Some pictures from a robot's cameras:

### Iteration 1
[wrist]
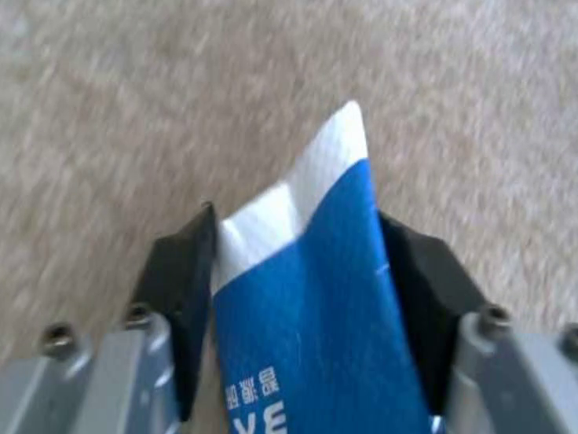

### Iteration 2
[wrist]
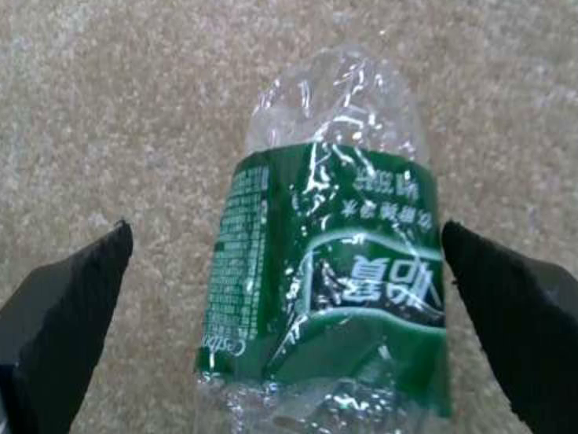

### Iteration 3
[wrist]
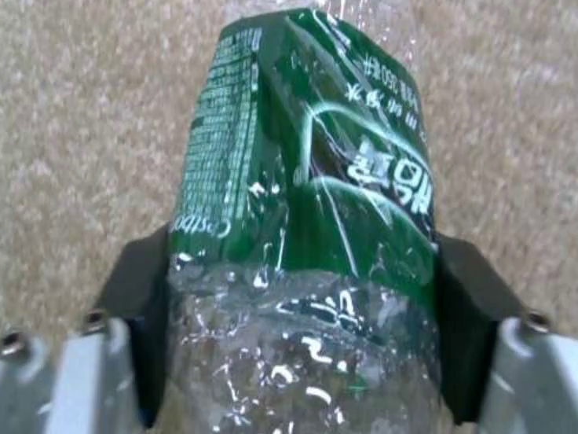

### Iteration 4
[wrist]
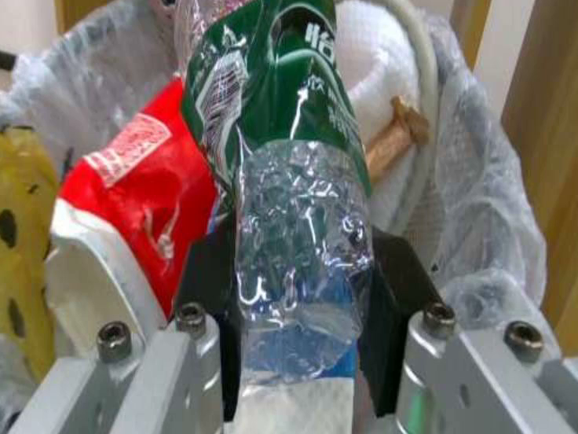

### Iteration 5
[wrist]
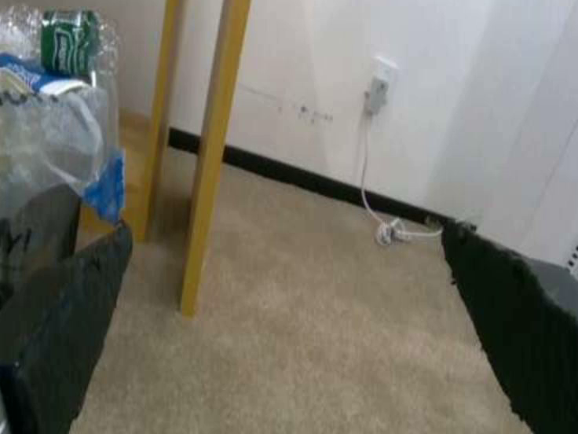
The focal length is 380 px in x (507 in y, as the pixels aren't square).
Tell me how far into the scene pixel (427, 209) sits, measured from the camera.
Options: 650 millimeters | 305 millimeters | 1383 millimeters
1383 millimeters
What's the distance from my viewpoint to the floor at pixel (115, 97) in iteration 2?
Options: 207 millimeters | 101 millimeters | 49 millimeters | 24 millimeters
207 millimeters
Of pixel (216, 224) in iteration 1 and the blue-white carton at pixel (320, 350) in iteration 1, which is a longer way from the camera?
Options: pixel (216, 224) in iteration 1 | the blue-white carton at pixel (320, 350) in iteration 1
pixel (216, 224) in iteration 1
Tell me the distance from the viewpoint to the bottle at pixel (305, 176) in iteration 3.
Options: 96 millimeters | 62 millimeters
96 millimeters
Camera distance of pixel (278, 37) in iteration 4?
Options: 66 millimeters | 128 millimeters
128 millimeters
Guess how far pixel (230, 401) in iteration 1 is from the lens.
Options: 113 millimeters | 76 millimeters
113 millimeters
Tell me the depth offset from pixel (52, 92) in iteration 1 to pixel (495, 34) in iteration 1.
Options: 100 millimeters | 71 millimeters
100 millimeters
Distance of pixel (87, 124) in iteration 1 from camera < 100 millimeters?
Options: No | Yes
No
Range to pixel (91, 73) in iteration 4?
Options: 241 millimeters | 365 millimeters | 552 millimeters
241 millimeters
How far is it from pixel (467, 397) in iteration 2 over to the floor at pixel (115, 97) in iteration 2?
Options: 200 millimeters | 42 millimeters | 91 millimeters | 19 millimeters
200 millimeters
